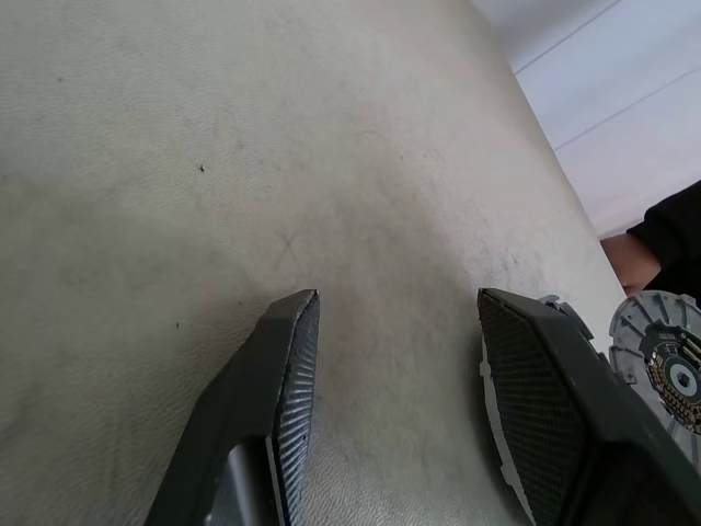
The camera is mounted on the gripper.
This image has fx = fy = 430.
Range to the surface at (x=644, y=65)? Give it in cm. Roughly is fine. about 89 centimeters
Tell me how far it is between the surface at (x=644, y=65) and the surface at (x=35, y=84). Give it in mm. about 1116 millimeters
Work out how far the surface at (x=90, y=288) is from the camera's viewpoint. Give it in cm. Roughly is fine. about 7 centimeters
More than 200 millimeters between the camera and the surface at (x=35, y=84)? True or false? false
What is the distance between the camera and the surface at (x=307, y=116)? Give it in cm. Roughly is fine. about 15 centimeters
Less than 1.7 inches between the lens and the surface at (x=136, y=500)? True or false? false
